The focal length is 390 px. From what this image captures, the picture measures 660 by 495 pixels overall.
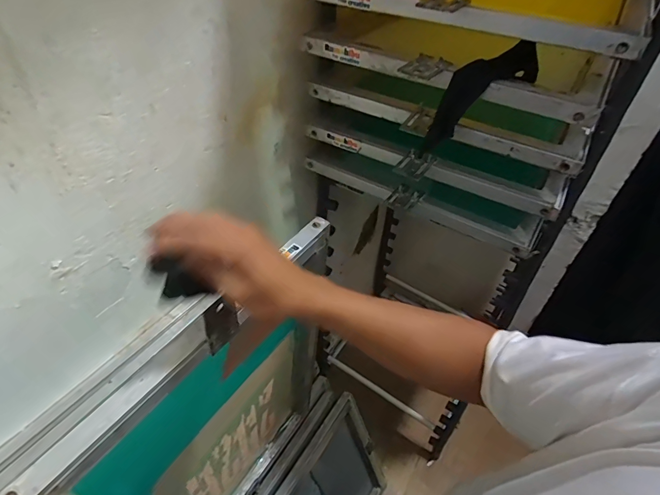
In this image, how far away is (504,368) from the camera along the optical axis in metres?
0.37

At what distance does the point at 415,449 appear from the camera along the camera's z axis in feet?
4.66

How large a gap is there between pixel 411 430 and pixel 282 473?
25.42 inches

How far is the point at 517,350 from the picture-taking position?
376 mm

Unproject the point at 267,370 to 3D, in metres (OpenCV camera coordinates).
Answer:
(-0.105, 0.206, 0.649)

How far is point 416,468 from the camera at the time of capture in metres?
1.37

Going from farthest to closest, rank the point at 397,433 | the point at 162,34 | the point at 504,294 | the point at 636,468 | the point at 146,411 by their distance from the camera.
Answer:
the point at 397,433
the point at 504,294
the point at 162,34
the point at 146,411
the point at 636,468

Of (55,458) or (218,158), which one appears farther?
(218,158)

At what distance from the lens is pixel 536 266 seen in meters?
0.80

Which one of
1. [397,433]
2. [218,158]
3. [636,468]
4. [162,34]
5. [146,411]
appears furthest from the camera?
[397,433]

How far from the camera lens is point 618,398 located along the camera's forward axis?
0.27 m

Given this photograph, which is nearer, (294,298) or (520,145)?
(294,298)

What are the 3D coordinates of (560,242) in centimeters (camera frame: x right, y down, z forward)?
(80.5, -1.6, 134.5)

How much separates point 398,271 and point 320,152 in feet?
3.32

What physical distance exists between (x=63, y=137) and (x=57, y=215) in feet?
0.31

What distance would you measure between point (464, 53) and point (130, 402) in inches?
24.65

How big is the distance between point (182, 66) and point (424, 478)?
4.716 ft

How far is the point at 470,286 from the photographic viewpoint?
5.269 ft

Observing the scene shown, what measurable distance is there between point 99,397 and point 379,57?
678 mm

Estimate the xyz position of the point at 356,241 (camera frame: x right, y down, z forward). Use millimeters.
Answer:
(101, -22, 1471)

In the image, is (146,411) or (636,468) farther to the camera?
(146,411)

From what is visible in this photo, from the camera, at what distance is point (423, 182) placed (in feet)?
2.30

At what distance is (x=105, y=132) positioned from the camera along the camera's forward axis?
1.571 feet
